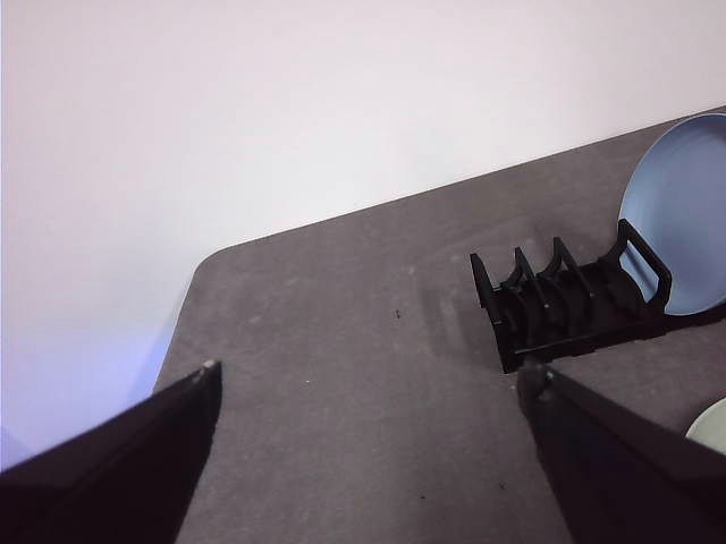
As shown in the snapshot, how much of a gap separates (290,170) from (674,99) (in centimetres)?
62.4

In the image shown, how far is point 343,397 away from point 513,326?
21.2 centimetres

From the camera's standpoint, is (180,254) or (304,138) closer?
(304,138)

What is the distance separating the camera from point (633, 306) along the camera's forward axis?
554 millimetres

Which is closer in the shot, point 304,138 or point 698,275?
point 698,275

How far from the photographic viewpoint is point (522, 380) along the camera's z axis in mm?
143

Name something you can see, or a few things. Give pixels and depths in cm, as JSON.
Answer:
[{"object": "table", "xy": [342, 341], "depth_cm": 67.0}, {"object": "upright blue plate", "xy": [682, 220], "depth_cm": 55.2}]

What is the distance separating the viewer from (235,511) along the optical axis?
526mm

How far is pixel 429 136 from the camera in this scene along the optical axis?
0.837 metres

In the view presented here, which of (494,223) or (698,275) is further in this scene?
(494,223)

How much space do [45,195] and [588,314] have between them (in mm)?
834

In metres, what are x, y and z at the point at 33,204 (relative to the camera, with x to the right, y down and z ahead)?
(-0.556, -0.112, 0.851)

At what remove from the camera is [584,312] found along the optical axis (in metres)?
0.574

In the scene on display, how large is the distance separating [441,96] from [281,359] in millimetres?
465

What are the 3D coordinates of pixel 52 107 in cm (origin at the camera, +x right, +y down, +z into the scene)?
(-47.0, -24.5, 76.2)

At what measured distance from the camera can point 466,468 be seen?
0.492 m

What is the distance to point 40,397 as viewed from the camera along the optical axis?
112.2cm

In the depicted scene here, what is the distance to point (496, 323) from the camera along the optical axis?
1.700ft
